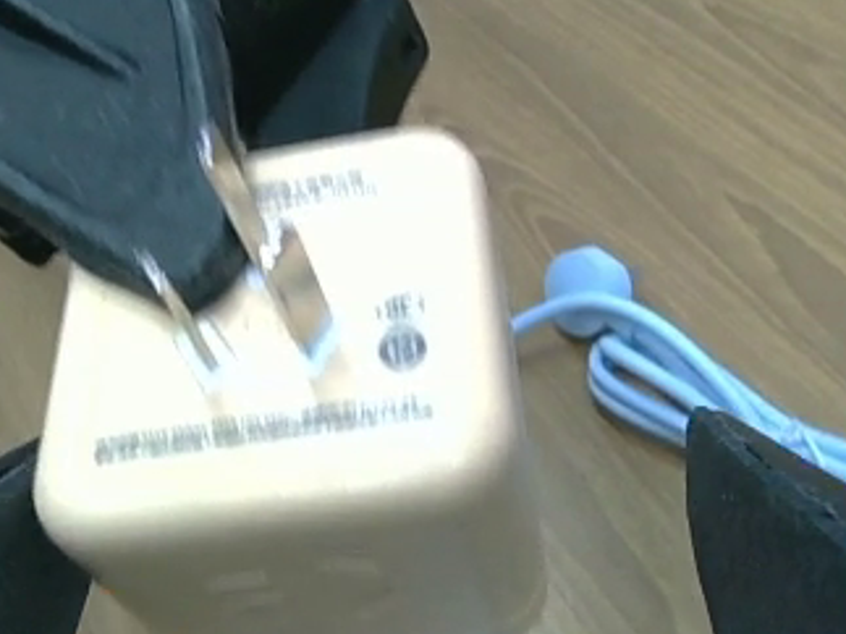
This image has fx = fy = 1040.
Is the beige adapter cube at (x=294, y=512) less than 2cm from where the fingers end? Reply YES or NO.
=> NO
